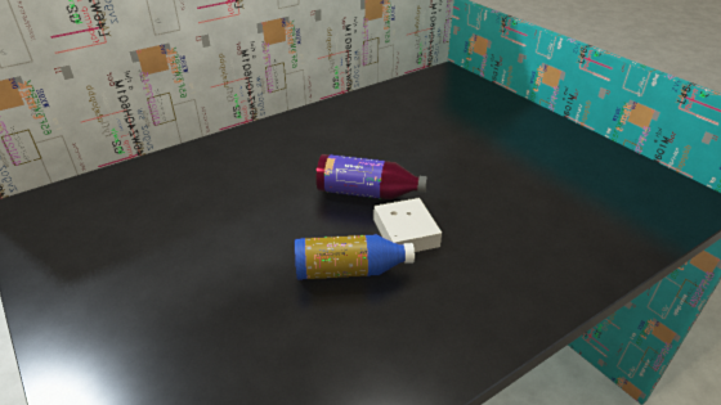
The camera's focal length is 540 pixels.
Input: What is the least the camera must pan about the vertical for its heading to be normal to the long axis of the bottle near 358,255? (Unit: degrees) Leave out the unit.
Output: 5
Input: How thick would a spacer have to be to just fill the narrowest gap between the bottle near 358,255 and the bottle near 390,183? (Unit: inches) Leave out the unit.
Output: 5
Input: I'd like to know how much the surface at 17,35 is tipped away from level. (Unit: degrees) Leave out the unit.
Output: 90
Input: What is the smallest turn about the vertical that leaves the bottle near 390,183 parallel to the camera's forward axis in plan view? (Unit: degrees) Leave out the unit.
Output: 79
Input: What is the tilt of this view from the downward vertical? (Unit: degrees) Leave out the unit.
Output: 53
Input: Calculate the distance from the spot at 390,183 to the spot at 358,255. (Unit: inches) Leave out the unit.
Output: 8
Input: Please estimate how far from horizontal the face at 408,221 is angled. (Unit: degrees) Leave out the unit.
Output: 1
